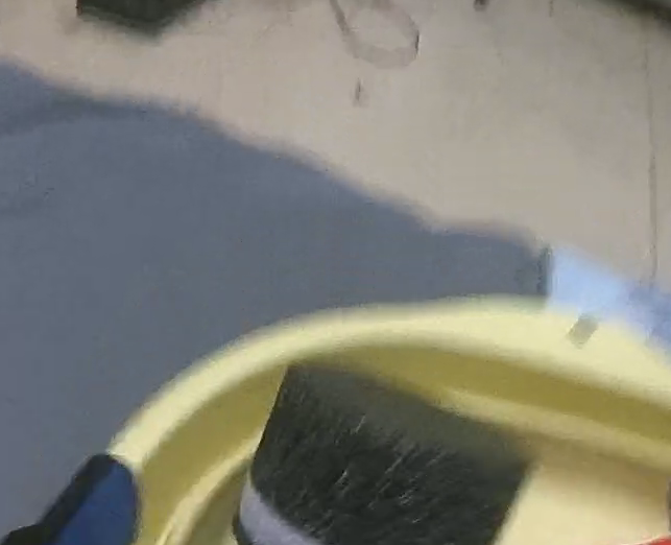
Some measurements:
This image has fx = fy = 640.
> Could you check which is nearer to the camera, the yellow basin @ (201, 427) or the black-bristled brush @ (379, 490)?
The black-bristled brush
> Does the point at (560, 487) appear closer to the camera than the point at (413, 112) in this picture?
Yes
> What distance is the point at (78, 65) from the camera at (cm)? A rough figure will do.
99 centimetres
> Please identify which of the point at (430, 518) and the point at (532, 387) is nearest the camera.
The point at (430, 518)
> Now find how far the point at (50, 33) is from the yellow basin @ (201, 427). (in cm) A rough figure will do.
110 centimetres
